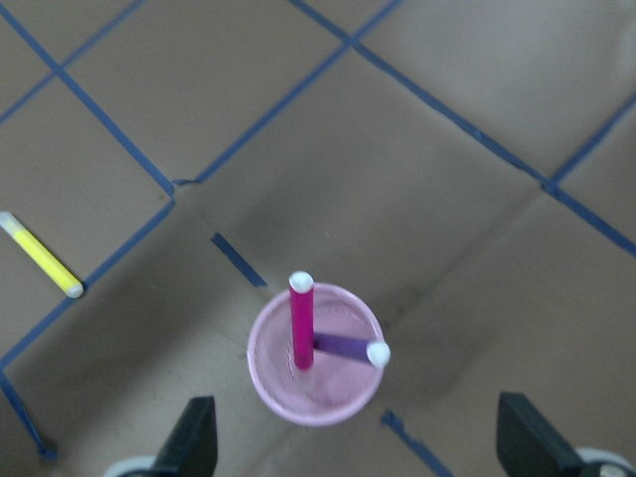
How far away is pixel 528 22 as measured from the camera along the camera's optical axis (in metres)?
0.450

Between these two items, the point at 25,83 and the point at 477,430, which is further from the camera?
the point at 25,83

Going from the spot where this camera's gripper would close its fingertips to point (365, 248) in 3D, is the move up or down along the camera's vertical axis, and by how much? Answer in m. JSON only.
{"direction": "up", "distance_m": 0.048}

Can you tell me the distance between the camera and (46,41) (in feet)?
1.792

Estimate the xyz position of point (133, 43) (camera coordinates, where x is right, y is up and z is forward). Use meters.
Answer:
(-0.218, 0.220, 0.524)

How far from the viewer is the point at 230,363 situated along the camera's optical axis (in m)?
0.402

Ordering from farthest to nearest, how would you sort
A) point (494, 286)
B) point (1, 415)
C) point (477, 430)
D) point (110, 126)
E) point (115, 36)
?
point (115, 36), point (110, 126), point (1, 415), point (494, 286), point (477, 430)

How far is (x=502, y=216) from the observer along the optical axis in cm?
40.1

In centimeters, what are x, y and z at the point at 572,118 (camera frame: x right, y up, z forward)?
(22.6, 10.6, 41.5)

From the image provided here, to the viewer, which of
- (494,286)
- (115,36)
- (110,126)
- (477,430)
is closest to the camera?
(477,430)

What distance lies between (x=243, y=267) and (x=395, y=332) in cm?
14.9

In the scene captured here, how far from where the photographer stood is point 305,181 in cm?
44.0

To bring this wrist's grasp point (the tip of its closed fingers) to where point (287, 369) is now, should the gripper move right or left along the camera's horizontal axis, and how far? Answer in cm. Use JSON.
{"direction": "left", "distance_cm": 4.0}

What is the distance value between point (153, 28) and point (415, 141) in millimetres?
332

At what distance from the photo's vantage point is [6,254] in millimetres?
470

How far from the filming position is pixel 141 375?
1.352 feet

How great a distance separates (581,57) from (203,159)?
0.378m

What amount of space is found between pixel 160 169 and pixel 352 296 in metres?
0.271

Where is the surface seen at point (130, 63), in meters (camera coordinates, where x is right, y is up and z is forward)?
(-0.217, 0.194, 0.516)

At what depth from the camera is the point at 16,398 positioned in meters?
0.425

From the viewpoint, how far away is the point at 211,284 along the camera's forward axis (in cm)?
42.5

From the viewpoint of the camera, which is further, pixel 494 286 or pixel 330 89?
pixel 330 89

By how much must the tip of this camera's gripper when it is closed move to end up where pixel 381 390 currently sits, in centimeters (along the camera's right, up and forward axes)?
(3.6, -6.6, 21.6)

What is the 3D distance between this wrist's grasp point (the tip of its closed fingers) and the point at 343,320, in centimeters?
20.3

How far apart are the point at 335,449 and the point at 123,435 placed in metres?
0.186

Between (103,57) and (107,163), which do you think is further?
(103,57)

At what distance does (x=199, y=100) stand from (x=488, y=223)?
1.040 feet
